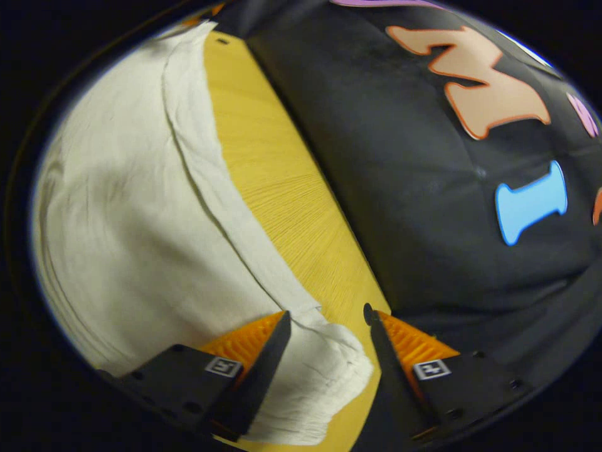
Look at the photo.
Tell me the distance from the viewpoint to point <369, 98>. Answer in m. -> ~0.323 metres
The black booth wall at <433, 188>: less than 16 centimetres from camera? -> No
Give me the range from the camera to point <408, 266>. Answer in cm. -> ~43.3 centimetres
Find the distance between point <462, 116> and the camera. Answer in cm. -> ~23.6 centimetres
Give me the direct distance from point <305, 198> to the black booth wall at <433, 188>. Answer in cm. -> ~25.9 centimetres
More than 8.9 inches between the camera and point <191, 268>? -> No
